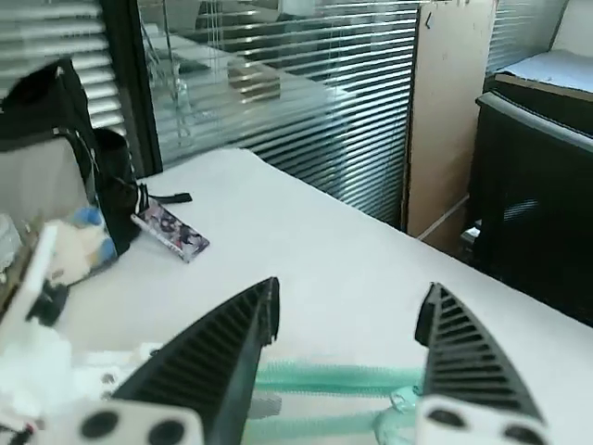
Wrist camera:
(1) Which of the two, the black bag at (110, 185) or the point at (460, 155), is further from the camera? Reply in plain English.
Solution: The point at (460, 155).
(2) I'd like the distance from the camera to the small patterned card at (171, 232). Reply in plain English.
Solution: Around 56.6 cm.
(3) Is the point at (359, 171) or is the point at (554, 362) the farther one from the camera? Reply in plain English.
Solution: The point at (359, 171), I'd say.
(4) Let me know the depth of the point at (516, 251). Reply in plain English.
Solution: That's 65.7 cm.
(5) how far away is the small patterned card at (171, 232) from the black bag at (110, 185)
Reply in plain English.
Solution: They're about 9.8 cm apart.
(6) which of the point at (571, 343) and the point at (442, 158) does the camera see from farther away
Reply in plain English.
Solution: The point at (442, 158) is further away.
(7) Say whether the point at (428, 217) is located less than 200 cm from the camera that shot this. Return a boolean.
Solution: True
